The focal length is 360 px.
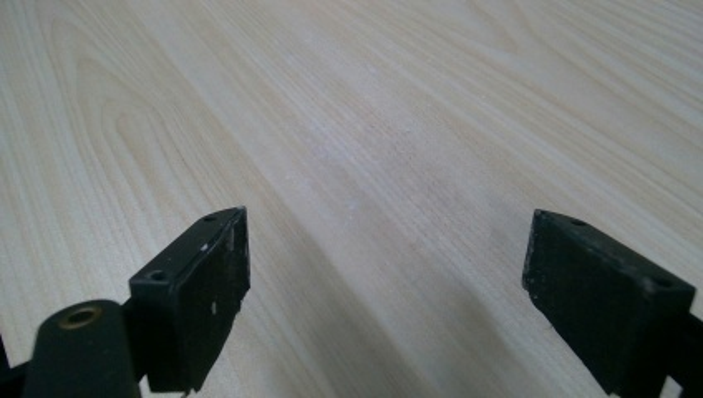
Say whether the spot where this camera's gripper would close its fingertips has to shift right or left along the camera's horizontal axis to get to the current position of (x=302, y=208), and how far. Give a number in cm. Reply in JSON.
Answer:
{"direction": "left", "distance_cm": 2.8}

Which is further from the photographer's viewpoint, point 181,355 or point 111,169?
point 111,169

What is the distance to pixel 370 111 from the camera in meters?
0.16

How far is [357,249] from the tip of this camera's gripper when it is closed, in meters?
0.03

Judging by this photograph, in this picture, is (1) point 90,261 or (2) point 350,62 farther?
(2) point 350,62

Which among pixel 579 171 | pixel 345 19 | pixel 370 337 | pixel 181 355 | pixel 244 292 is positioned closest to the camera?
pixel 181 355

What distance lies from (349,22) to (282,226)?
0.384 feet

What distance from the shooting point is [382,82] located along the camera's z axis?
0.17m

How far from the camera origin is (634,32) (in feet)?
0.57

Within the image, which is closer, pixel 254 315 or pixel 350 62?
pixel 254 315

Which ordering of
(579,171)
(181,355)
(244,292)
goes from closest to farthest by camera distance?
(181,355) < (244,292) < (579,171)

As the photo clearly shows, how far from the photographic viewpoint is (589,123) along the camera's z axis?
152 millimetres

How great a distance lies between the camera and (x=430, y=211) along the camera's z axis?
0.14m

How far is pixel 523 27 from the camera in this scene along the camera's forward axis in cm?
17.9

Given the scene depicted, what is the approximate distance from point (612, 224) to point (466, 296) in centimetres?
6.2

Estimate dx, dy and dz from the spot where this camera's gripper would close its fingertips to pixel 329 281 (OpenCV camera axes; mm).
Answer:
(-17, 23, 18)

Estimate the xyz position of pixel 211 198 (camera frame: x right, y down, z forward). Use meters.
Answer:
(-0.058, 0.000, 0.149)

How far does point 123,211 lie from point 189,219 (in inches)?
1.18

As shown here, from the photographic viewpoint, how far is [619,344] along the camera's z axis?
0.07 meters

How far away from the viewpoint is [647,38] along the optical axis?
0.17 meters

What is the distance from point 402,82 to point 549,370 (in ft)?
0.42

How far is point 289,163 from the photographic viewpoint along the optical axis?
153 mm

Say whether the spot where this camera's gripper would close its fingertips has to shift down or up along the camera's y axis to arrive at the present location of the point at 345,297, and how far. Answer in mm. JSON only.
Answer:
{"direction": "down", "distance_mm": 29}

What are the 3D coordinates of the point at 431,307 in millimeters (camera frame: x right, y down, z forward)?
(28, 38, 124)

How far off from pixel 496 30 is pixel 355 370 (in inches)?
6.65

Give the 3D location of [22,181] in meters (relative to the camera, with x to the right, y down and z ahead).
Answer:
(-0.146, -0.008, 0.159)

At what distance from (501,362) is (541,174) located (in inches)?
2.89
